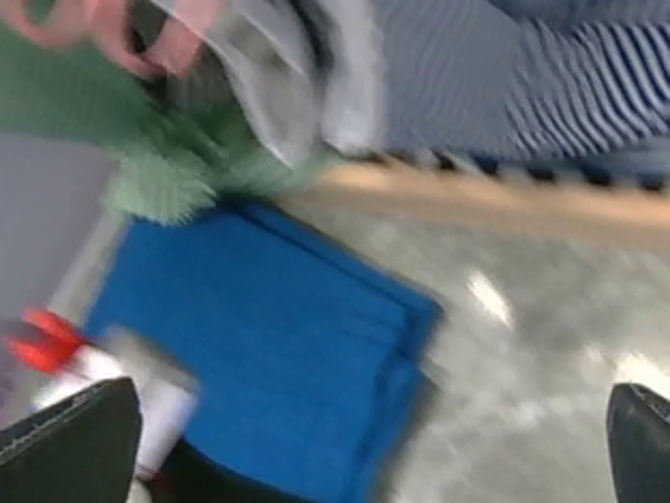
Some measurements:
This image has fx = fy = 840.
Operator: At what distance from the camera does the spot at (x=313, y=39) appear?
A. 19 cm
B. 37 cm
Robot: B. 37 cm
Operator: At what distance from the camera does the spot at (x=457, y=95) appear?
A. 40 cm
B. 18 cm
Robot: A. 40 cm
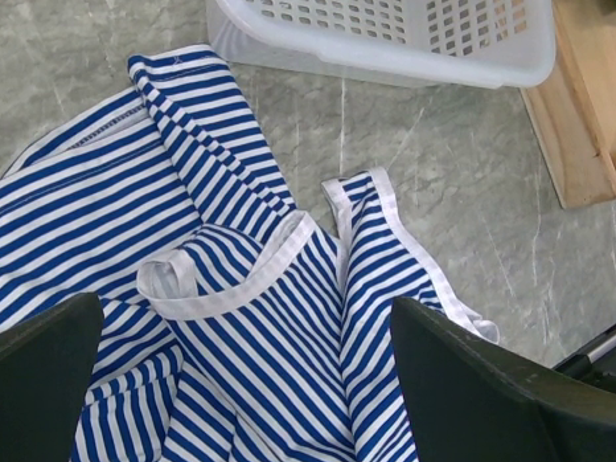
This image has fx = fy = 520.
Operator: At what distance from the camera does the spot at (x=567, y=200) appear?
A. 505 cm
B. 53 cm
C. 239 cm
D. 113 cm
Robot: B. 53 cm
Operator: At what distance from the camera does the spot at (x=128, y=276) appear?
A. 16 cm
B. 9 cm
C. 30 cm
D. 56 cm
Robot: C. 30 cm
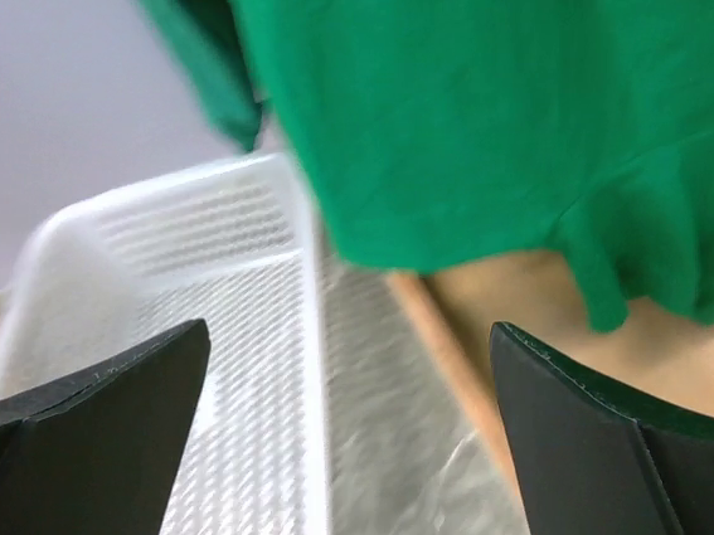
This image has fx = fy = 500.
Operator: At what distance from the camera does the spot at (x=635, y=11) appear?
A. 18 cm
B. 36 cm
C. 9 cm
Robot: A. 18 cm
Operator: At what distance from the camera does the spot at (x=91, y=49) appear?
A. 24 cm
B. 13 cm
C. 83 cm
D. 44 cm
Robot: D. 44 cm
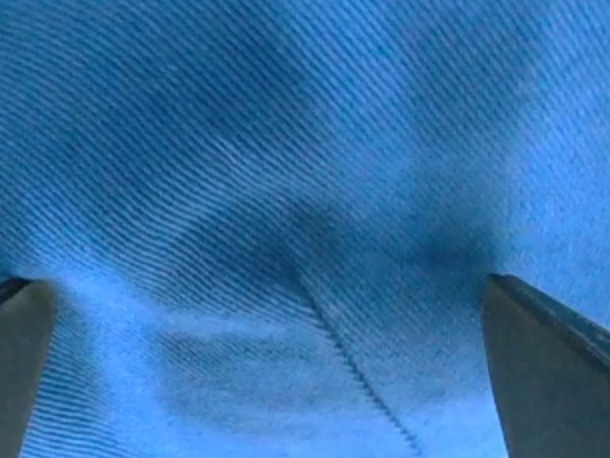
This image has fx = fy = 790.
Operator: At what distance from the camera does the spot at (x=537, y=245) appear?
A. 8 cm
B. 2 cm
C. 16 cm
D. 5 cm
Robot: C. 16 cm
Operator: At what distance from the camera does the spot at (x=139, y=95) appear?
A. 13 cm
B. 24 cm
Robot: A. 13 cm
